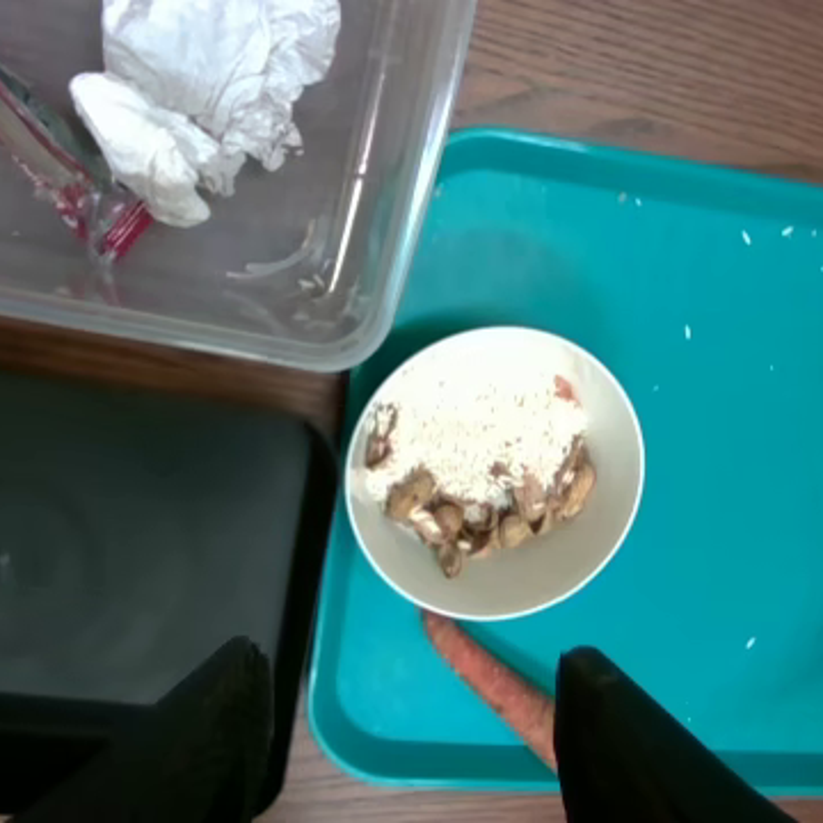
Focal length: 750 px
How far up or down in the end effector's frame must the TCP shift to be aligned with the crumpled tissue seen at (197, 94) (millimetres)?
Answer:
up by 59
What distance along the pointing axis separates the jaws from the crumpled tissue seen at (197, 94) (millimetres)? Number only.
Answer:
203
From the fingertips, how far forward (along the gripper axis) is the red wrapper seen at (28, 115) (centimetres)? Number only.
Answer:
17.3
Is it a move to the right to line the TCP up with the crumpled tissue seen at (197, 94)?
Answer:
no
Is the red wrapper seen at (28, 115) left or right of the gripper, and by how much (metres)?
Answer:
left by 0.120
